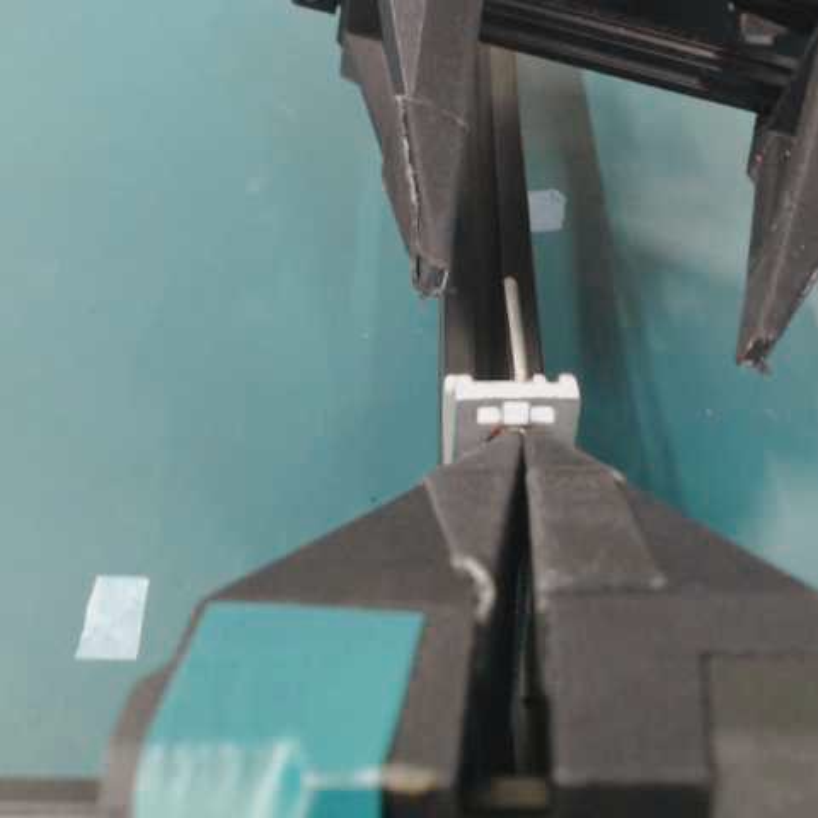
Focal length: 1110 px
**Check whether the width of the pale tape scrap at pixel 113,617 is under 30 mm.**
yep

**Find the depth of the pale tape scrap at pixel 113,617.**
~207 mm

